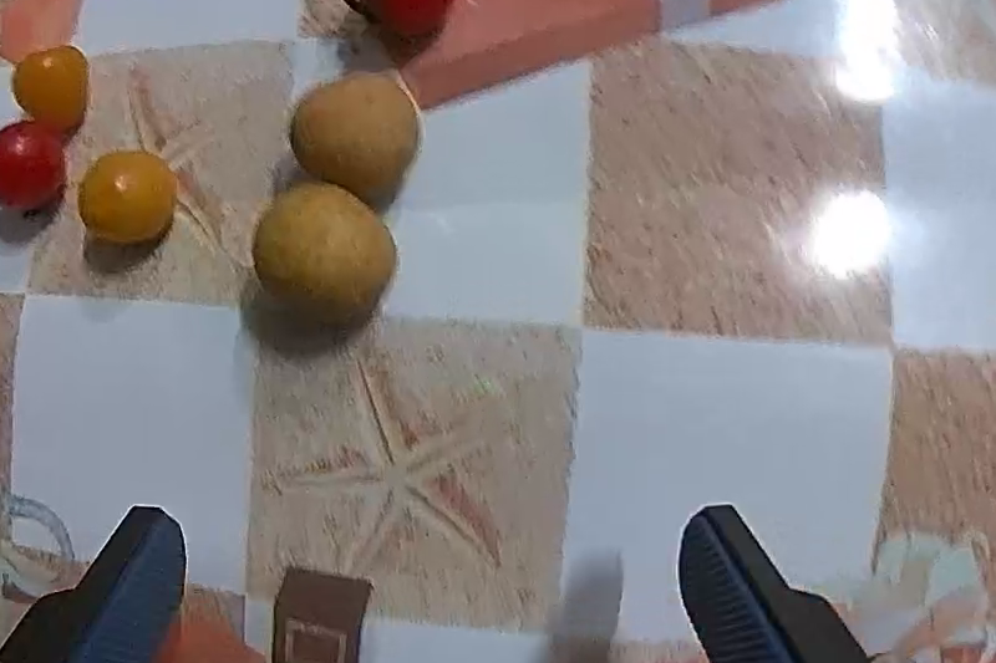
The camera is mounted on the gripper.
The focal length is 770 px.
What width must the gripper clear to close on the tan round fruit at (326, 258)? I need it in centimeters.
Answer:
2.6 cm
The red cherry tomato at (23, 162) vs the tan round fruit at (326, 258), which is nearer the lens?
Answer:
the tan round fruit
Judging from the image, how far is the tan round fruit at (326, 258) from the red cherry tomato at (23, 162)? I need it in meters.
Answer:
0.083 m
